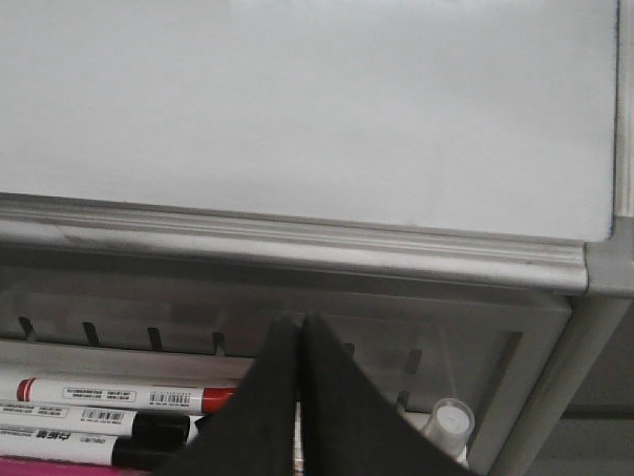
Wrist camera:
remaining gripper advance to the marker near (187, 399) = 6.2 inches.
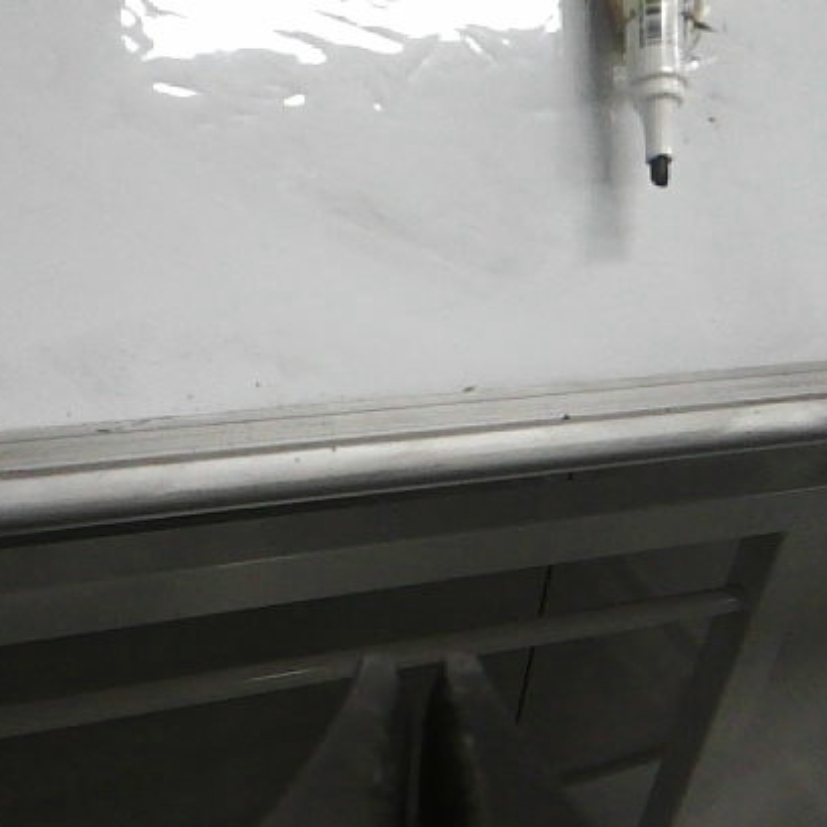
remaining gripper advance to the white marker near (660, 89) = 6.9 inches.
